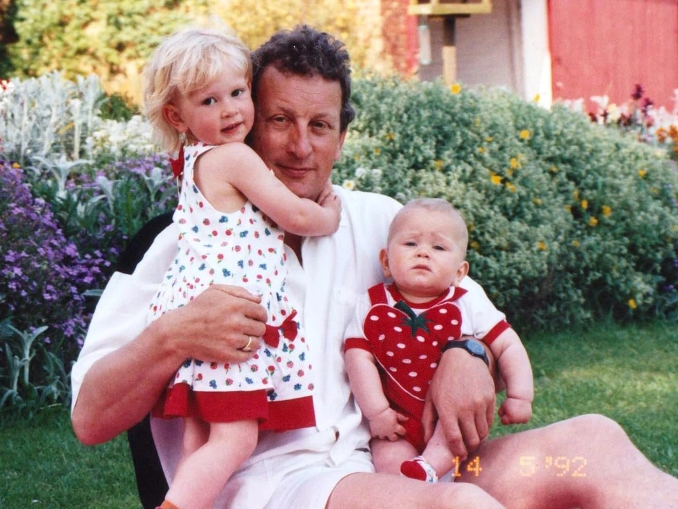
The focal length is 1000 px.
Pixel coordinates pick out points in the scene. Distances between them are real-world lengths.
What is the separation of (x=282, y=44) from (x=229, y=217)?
510mm

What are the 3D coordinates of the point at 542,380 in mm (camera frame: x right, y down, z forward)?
(1174, 726, 5750)

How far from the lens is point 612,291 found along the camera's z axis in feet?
23.5

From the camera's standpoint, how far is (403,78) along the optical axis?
830 centimetres

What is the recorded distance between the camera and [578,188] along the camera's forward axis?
6.98 meters

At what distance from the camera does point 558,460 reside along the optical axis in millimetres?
2344

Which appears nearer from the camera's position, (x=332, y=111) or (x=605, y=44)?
(x=332, y=111)

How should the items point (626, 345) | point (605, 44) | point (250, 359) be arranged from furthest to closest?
point (605, 44)
point (626, 345)
point (250, 359)

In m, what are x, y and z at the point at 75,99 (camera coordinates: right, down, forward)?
(-1.89, -1.11, 7.16)

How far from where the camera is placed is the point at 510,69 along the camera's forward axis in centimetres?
1301

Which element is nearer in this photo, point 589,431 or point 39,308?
point 589,431

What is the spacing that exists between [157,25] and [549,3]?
4.86 m

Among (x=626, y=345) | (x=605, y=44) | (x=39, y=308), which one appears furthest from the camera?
(x=605, y=44)

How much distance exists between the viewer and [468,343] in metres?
2.47

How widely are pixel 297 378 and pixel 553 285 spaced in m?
4.63

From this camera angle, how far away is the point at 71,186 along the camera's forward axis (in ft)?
18.4

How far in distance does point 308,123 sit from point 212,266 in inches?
19.8

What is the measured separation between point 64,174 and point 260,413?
364 centimetres

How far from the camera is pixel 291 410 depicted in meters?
2.36

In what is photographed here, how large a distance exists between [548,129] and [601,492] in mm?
4973

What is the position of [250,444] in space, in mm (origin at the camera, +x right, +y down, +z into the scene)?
(-202, 433, 2283)

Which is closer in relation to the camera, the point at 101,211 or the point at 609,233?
the point at 101,211

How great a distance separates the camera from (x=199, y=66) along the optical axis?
2416mm
